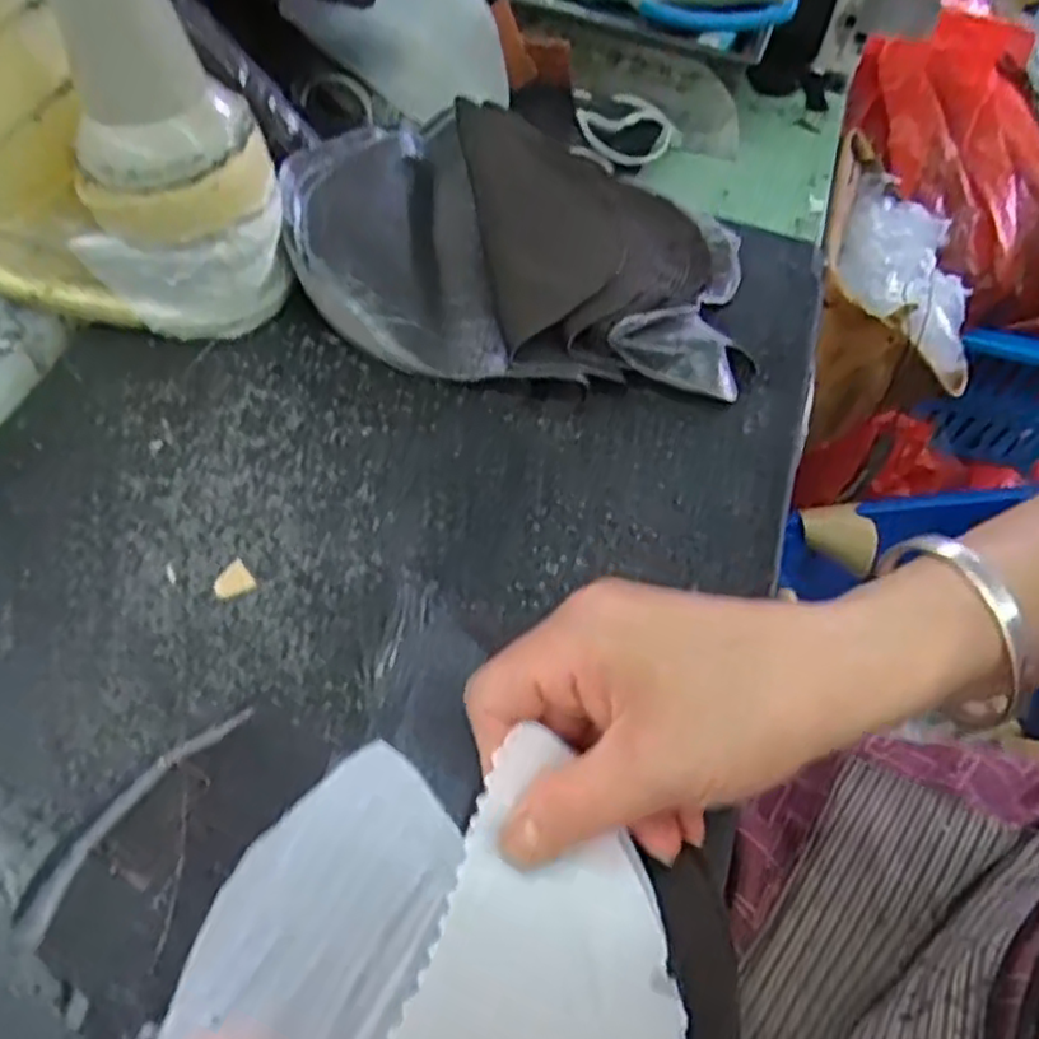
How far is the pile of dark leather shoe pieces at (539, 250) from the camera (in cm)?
41.1
